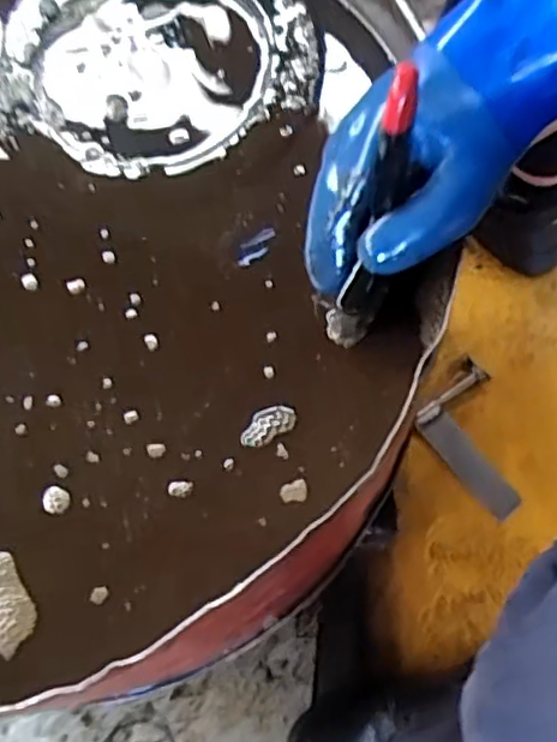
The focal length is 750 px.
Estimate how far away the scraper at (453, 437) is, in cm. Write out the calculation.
Edges: (428, 402), (519, 507)
Real size: about 14.7 cm
Apparent size = sqrt((519 - 428)^2 + (507 - 402)^2) = 139 px
Depth = focal length * real size / apparent size = 750 * 14.7 / 139 = 79.3 cm
